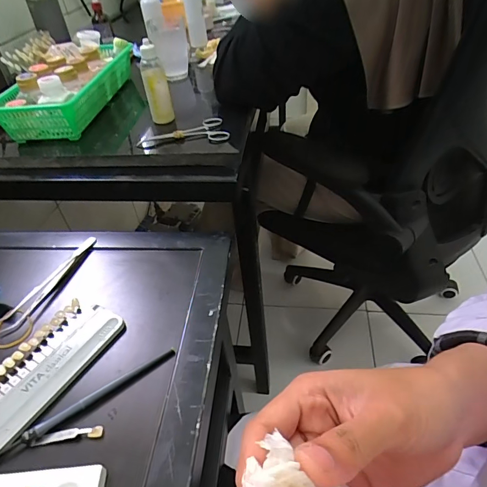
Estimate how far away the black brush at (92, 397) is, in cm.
31.2
